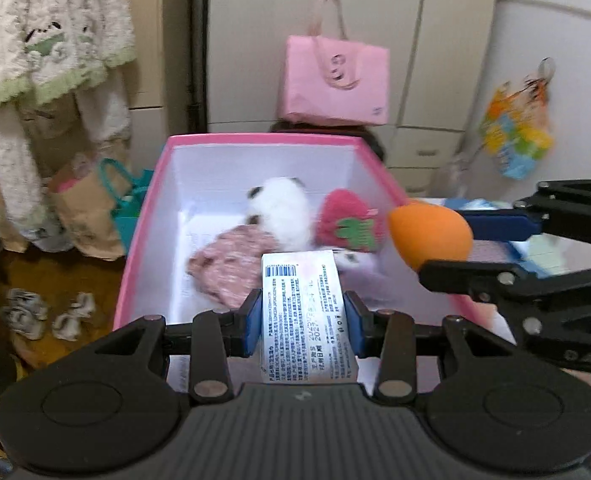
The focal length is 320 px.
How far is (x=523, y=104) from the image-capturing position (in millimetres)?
728

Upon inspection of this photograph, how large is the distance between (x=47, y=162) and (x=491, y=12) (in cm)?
185.4

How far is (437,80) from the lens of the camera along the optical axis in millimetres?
977

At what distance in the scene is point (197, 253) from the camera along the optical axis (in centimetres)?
24.4

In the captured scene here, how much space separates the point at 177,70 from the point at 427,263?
3.814 ft

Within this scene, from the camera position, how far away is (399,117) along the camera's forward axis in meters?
1.07

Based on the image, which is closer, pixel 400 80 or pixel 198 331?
pixel 198 331

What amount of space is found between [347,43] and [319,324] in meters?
0.91

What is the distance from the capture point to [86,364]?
0.199ft

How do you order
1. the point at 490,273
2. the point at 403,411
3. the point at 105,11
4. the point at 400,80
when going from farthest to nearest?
the point at 400,80 → the point at 105,11 → the point at 490,273 → the point at 403,411

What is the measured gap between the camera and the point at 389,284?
0.887 feet

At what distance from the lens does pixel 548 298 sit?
0.09 metres

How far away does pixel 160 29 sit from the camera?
0.79 meters

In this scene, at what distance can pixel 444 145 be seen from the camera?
1186mm

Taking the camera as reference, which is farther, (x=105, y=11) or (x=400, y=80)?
(x=400, y=80)

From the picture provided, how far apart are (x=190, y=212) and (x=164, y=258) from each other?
0.338 feet

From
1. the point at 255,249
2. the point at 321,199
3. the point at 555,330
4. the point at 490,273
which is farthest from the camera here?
the point at 321,199

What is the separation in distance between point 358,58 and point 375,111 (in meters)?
0.17

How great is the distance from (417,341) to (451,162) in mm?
1334

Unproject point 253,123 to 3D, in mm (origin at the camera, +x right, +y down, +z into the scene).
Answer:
(-142, -385, 991)

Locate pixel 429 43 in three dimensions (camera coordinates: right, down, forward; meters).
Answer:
(0.469, -0.684, 0.871)

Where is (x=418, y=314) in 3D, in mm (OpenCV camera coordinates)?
(95, 59, 228)

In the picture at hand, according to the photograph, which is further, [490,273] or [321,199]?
[321,199]
